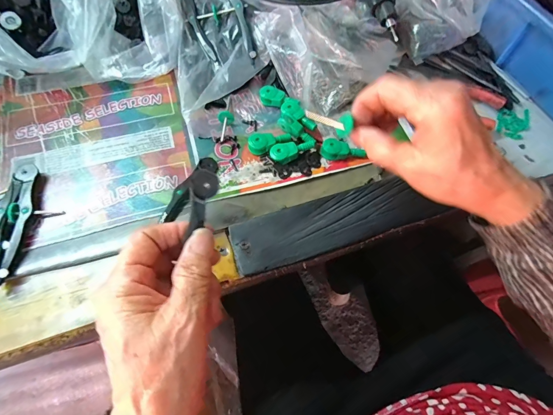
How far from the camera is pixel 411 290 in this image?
0.461 m

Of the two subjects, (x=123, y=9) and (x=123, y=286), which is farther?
(x=123, y=9)

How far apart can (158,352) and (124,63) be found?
0.328 m

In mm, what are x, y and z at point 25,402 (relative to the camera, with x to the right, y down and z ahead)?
(-261, 203, 334)

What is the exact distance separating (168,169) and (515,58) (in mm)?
424

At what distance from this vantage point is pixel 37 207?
0.295m

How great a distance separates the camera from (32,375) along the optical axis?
0.344 m

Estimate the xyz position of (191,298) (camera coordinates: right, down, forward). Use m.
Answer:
(-0.047, 0.051, 0.176)

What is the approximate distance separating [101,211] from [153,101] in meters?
0.139

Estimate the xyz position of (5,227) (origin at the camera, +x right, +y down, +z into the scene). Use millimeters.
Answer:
(-232, 17, 275)

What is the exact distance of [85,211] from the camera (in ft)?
0.968

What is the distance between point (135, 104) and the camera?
0.354m

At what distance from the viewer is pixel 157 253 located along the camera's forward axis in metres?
0.199

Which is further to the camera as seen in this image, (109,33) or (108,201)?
(109,33)

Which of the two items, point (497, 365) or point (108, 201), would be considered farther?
point (497, 365)

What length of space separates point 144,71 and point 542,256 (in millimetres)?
414

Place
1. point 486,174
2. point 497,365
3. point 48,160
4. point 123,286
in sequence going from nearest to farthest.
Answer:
1. point 123,286
2. point 486,174
3. point 48,160
4. point 497,365

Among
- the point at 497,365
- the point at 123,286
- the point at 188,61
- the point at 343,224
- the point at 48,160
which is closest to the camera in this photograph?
the point at 123,286

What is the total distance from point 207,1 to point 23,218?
0.993 ft

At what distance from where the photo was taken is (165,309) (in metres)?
0.174

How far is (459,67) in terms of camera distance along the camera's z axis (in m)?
0.383

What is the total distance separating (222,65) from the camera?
1.157 feet

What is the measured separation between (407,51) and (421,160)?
26.5cm
